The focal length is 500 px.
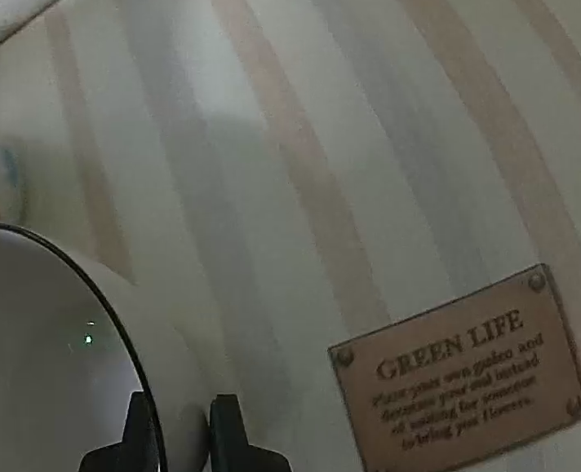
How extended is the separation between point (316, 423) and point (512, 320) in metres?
0.07

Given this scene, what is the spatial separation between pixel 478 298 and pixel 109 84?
6.49 inches

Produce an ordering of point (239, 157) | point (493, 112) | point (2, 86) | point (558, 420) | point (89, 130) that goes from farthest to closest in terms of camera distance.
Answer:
point (2, 86), point (89, 130), point (239, 157), point (493, 112), point (558, 420)

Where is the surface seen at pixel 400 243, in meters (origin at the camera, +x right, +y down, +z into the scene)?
(0.035, 0.002, 0.157)

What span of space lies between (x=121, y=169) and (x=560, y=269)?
0.16 metres

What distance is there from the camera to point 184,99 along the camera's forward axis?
18.6 centimetres

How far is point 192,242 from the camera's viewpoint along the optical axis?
0.574 feet

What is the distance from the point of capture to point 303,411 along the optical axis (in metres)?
0.15

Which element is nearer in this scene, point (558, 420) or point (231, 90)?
point (558, 420)

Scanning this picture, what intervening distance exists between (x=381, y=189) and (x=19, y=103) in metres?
0.17

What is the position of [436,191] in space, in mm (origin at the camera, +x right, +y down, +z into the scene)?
(47, -14, 157)

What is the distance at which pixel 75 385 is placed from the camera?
0.472 ft

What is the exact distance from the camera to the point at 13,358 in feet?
0.45

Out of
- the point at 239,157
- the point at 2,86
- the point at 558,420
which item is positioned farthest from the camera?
the point at 2,86

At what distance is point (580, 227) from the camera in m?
0.14

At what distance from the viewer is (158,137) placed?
186 mm

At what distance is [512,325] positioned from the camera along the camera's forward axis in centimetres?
14.3

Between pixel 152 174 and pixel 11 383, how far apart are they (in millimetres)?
92

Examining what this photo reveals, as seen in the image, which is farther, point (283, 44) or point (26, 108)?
point (26, 108)

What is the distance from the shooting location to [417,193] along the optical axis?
6.23 inches

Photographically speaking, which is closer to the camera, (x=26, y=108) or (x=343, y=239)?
(x=343, y=239)

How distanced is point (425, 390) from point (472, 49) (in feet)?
0.37

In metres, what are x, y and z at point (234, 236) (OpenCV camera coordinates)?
(-0.019, 0.000, 0.171)
